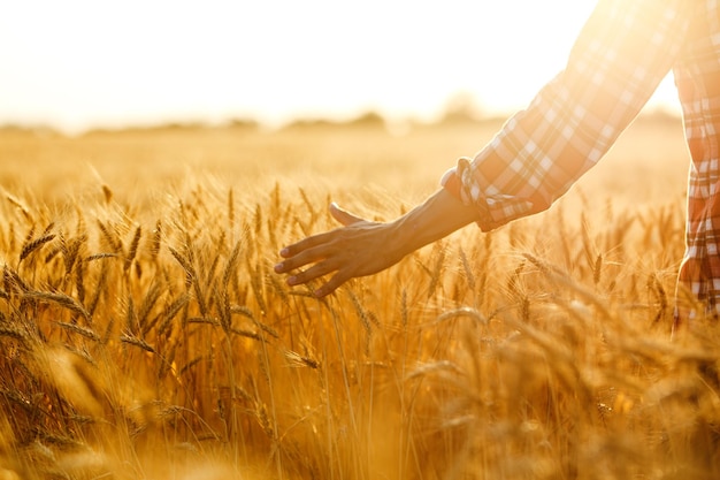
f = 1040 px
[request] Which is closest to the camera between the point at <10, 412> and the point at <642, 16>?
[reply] point at <642, 16>
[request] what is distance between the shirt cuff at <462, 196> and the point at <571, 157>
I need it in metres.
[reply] 0.17
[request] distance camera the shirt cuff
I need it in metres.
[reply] 1.55
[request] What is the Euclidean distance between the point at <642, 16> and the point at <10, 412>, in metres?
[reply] 1.17
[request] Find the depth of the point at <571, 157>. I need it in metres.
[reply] 1.47
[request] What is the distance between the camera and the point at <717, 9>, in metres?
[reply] 1.38
